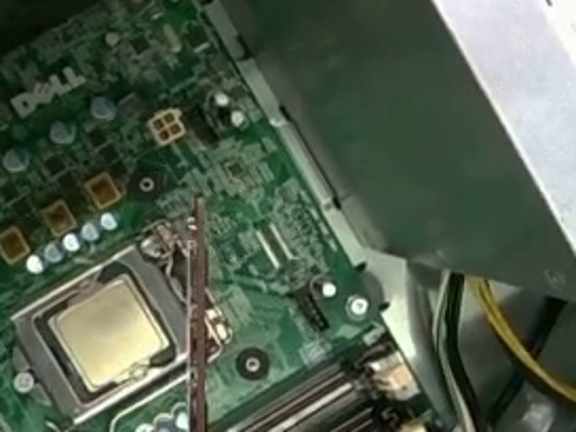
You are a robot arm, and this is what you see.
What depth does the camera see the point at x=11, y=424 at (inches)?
Approx. 11.3 in
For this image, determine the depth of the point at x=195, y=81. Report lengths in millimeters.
Approx. 298 mm
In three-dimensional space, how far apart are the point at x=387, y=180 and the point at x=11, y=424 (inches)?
Approx. 6.1 in
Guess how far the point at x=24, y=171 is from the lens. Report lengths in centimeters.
Approx. 28.4 cm
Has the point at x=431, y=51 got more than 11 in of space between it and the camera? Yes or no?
No
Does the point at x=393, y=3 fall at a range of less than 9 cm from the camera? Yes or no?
No
